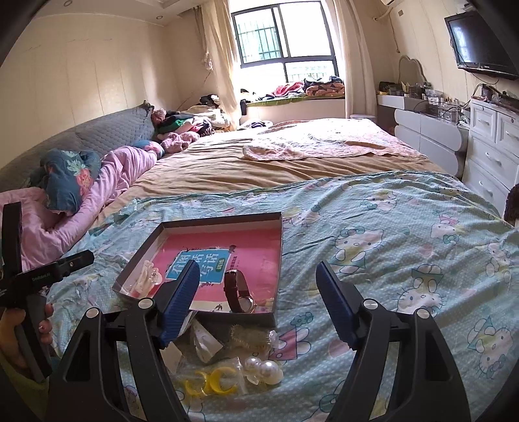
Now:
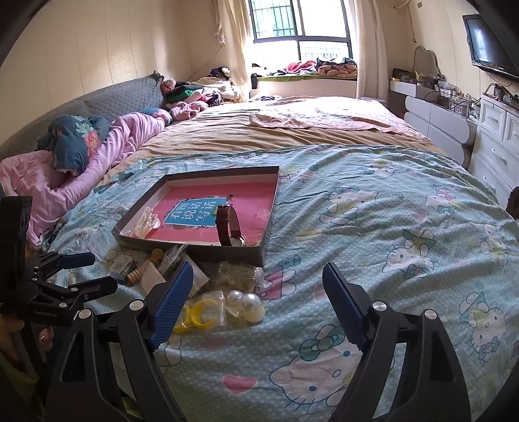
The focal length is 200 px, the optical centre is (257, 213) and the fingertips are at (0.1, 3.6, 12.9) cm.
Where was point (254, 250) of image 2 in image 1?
[266, 316]
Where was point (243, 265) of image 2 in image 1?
[255, 328]
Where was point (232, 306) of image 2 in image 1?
[250, 373]
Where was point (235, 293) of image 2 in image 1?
[251, 360]
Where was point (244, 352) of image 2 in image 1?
[267, 412]
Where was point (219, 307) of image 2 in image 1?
[237, 376]
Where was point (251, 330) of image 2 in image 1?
[271, 393]
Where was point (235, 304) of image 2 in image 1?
[253, 371]
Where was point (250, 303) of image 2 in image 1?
[268, 370]
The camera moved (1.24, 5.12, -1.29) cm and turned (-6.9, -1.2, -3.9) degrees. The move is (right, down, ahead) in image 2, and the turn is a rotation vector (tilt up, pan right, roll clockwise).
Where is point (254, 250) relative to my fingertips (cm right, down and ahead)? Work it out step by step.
In image 1: (266, 316)
Lens distortion: too large to triangulate
Depth ≈ 24.4 cm
Right of the camera = (x - centre x) × depth / focal length = (254 - 257) × 24.4 / 200 = -0.4 cm
Down from the camera = (y - centre y) × depth / focal length = (250 - 213) × 24.4 / 200 = 4.5 cm
Offset = (right, down, depth) - fingertips = (-0.4, 4.5, 24.4) - (0.1, 3.6, 12.9) = (-0.5, 0.9, 11.5) cm
Between the fingers? no
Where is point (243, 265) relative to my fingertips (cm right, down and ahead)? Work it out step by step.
In image 1: (255, 328)
Lens distortion: too large to triangulate
Depth ≈ 25.2 cm
Right of the camera ≈ -1.9 cm
Down from the camera ≈ 6.7 cm
Offset = (right, down, depth) - fingertips = (-1.9, 6.7, 25.2) - (0.1, 3.6, 12.9) = (-2.0, 3.1, 12.3) cm
Between the fingers? no
